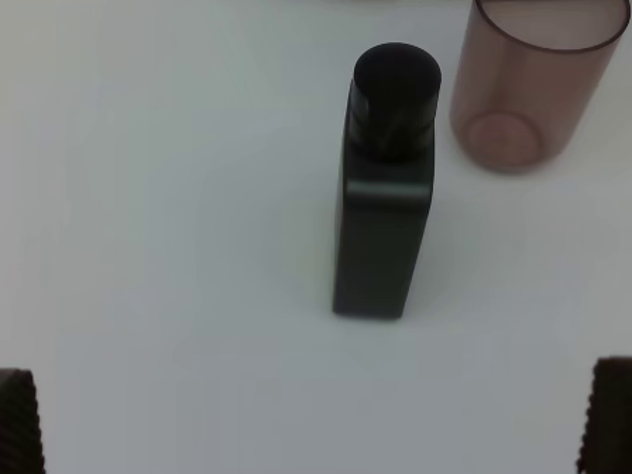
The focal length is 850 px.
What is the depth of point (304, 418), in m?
0.357
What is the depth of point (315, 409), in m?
0.359
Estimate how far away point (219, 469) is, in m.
0.344
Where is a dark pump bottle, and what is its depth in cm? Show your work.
Location: (390, 120)
Edge pixels: (341, 177), (432, 184)
Apparent span = √((432 − 341)² + (184 − 177)²) = 91 px
Real span ≈ 3.4 cm
Distance from the camera = focal length × real span / apparent span = 850 × 3.4 / 91 = 31.8 cm
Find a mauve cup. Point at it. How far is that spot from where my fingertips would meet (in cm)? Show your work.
Where the fingertips would meet: at (311, 389), depth ≈ 12.4 cm
Mauve cup: at (550, 17), depth ≈ 40.0 cm
Ahead = object depth − fingertip depth = 40.0 − 12.4 = 27.6 cm
Right of the fingertips ≈ 11.8 cm
Down from the fingertips ≈ -10.6 cm
Total distance = √(ahead² + right² + down²) = √(27.6² + 11.8² + (-10.6)²) = 31.8 cm
